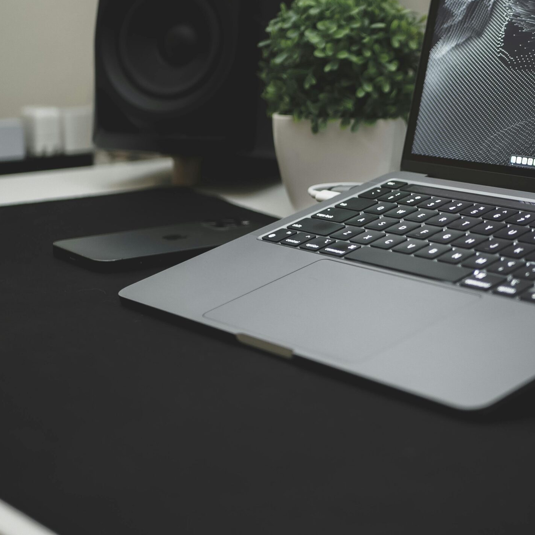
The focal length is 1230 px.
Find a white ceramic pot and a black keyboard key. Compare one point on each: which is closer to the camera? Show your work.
White ceramic pot: at (333, 153), depth ≈ 96.5 cm
Black keyboard key: at (407, 264), depth ≈ 68.5 cm
Depths: 68.5 < 96.5
Answer: black keyboard key
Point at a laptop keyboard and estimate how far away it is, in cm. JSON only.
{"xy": [504, 246], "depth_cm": 68.7}
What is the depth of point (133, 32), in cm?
112.9
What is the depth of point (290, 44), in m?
0.970
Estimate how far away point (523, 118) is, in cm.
80.1
